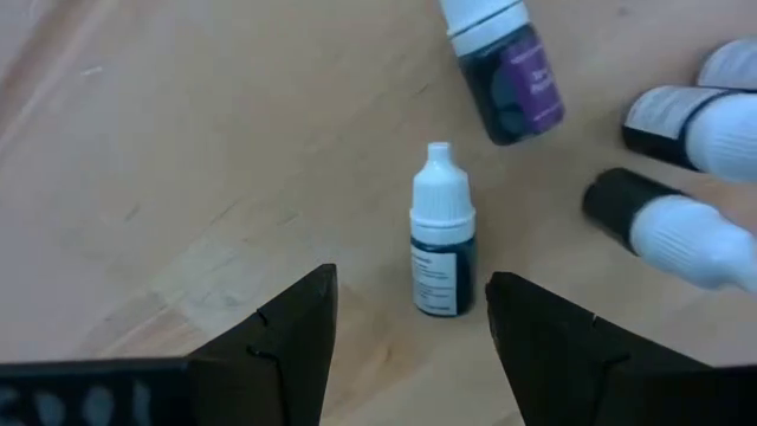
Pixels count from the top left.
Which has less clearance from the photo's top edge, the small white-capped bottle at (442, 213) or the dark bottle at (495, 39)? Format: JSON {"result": "the dark bottle"}
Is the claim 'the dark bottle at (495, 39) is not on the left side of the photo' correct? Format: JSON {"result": "yes"}
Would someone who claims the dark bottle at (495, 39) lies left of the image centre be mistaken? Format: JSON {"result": "yes"}
